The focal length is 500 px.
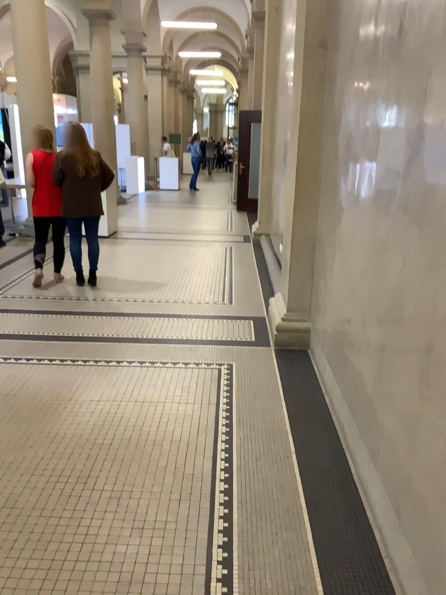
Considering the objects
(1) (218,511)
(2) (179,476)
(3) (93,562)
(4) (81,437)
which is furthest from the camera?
(4) (81,437)

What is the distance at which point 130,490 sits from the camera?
2.21 metres

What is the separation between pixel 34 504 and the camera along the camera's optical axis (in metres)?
2.12

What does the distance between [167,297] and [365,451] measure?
296 cm

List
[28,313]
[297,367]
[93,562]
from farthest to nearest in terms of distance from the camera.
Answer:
[28,313], [297,367], [93,562]

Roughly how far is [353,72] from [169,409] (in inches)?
84.2

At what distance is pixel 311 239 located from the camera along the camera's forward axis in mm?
3680

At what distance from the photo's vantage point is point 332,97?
3.10 m

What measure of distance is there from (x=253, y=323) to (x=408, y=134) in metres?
2.58

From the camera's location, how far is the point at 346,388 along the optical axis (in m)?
2.66

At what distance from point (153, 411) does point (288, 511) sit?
103 centimetres

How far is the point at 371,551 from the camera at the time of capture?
1945 millimetres

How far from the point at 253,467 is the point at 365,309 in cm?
93

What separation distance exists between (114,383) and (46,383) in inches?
16.9

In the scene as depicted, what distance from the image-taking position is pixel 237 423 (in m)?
2.77

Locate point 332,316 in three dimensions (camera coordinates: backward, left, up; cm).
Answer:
(-304, -66, -12)

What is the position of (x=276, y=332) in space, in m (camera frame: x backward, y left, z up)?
(-4.08, -0.43, -0.30)

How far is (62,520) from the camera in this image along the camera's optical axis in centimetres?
203

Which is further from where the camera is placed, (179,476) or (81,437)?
(81,437)

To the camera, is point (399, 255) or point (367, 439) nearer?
point (399, 255)

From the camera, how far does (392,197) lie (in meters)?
2.00

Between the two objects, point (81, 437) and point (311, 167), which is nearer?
point (81, 437)

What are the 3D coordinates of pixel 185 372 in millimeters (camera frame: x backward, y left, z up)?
(-3373, 259, -518)
